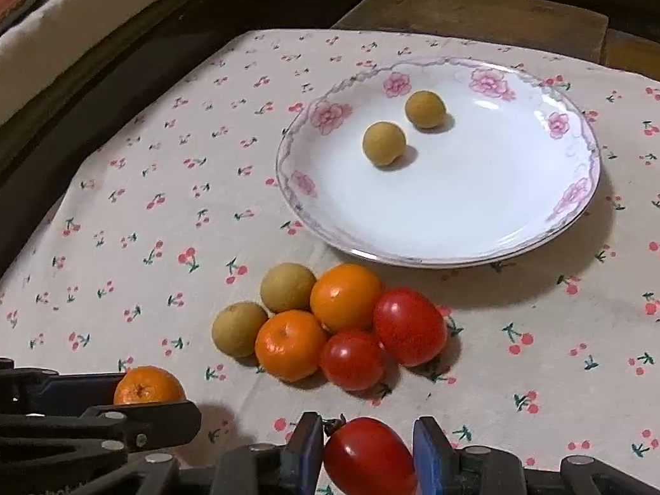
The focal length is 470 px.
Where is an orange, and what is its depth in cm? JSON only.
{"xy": [292, 337], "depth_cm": 22.0}
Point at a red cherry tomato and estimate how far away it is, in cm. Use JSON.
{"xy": [366, 458], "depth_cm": 13.1}
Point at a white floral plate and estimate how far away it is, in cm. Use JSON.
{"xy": [479, 189], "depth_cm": 27.0}
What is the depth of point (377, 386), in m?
0.226
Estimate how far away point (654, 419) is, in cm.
19.1
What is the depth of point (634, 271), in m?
0.230
